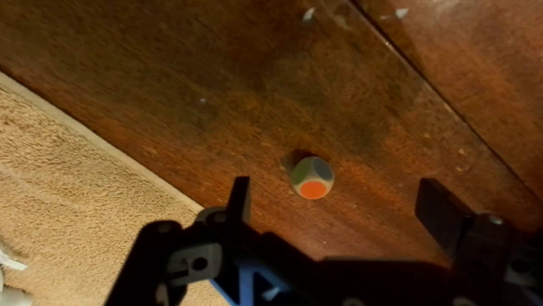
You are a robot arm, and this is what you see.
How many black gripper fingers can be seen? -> Two
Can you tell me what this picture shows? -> A small rounded block with an orange face and a grey face sits on a dark brown wooden surface beside a tan cloth, with a black gripper reaching in from the bottom.
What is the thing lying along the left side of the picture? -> A tan cloth
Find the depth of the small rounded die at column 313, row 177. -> ~18.2 cm
